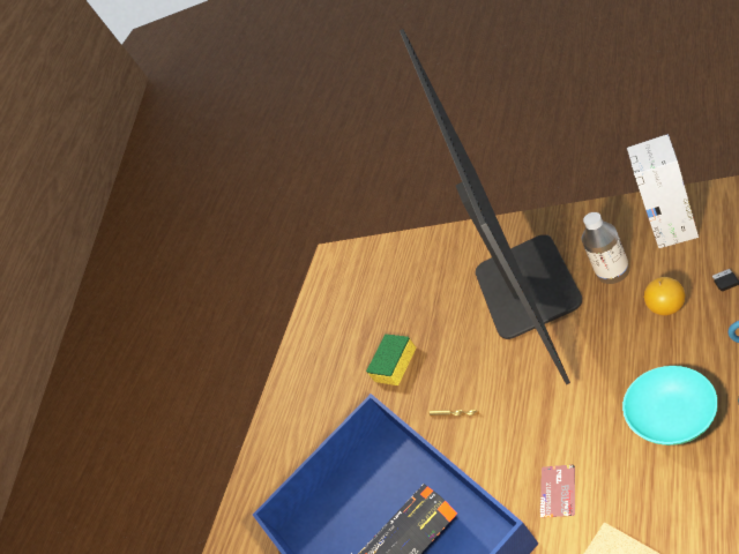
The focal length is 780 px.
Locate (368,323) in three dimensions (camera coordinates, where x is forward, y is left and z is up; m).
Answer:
(1.680, 0.001, -0.100)

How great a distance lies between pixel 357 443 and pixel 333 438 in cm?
6.3

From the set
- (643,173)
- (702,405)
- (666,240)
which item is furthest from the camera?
(666,240)

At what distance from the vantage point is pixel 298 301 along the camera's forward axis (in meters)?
1.839

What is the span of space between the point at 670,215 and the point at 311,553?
2.846ft

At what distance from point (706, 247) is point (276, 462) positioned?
90.1 cm

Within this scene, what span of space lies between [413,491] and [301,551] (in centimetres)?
22.7

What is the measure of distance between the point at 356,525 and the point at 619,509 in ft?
1.469

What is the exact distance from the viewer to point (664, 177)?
1329mm

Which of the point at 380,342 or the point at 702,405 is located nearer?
the point at 702,405

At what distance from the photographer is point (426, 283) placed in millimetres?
1679

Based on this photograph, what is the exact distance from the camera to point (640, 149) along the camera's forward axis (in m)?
1.361

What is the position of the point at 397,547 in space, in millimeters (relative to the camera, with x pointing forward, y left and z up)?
(1210, -44, -418)

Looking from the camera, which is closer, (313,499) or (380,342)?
(313,499)

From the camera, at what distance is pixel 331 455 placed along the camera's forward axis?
1.438m

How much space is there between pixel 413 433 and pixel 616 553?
1.280 ft

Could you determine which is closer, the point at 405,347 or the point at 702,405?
the point at 702,405

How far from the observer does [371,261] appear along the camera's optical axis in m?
1.812

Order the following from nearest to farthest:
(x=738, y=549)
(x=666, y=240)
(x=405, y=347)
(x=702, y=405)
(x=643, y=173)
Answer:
(x=738, y=549)
(x=702, y=405)
(x=643, y=173)
(x=666, y=240)
(x=405, y=347)

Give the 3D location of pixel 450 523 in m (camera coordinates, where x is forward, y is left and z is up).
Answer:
(1.280, -0.133, -0.402)

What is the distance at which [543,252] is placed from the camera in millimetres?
1566

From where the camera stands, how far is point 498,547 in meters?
1.137

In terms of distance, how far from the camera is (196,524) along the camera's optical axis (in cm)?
271.4
